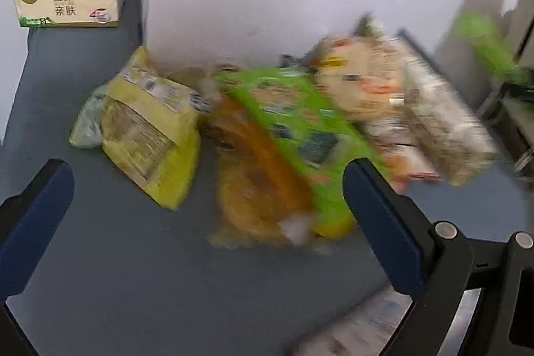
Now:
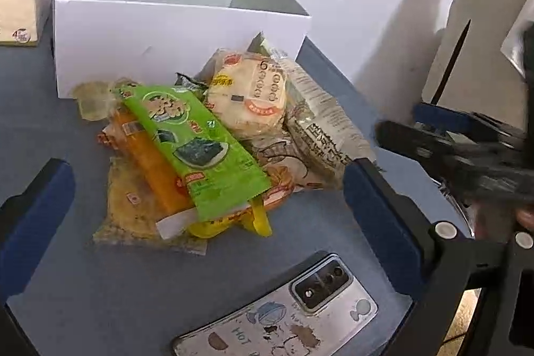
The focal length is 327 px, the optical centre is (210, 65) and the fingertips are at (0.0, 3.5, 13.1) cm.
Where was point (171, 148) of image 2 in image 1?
[288, 143]
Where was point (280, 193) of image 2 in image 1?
[395, 184]
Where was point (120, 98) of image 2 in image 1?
[223, 86]
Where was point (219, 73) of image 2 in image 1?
[329, 55]
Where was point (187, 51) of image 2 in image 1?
[289, 32]
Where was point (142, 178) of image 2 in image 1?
[260, 173]
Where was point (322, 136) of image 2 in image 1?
[437, 123]
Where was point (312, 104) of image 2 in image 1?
[425, 89]
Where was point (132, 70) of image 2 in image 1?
[231, 53]
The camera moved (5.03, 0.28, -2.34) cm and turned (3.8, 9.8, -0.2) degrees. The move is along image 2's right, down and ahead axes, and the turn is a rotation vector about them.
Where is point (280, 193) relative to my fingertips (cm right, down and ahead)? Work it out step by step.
In image 1: (395, 184)
Lens distortion: too large to triangulate
Depth by eye ≈ 26.3 cm
Right of the camera ≈ 6.0 cm
Down from the camera ≈ 11.1 cm
Offset = (right, down, depth) - fingertips = (6.0, 11.1, 26.3) - (0.0, 3.5, 13.1) = (6.0, 7.6, 13.2) cm
If I closed now, would that point be between the fingertips? no
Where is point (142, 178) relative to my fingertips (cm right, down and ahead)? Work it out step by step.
In image 1: (260, 173)
Lens distortion: too large to triangulate
Depth by eye ≈ 26.0 cm
Right of the camera ≈ -5.7 cm
Down from the camera ≈ 9.4 cm
Offset = (right, down, depth) - fingertips = (-5.7, 9.4, 26.0) - (0.0, 3.5, 13.1) = (-5.7, 5.9, 12.9) cm
If I closed now, would that point be between the fingertips? no
